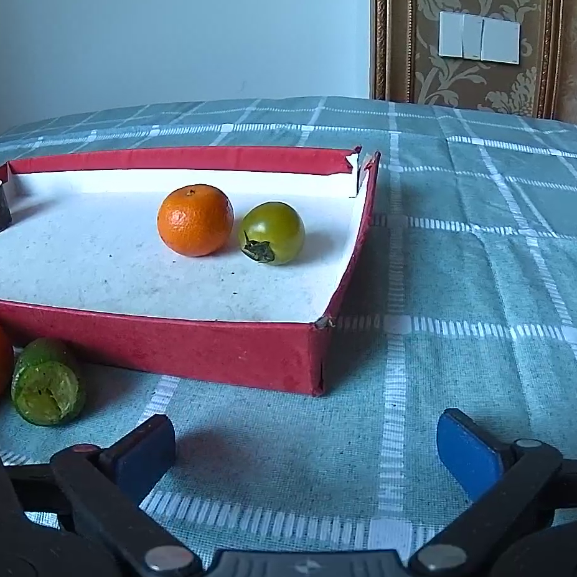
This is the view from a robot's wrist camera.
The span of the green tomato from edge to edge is 0.034 metres.
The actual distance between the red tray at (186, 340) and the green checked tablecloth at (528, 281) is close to 0.178 metres.
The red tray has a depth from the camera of 0.162 metres.
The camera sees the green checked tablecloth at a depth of 0.231 metres.
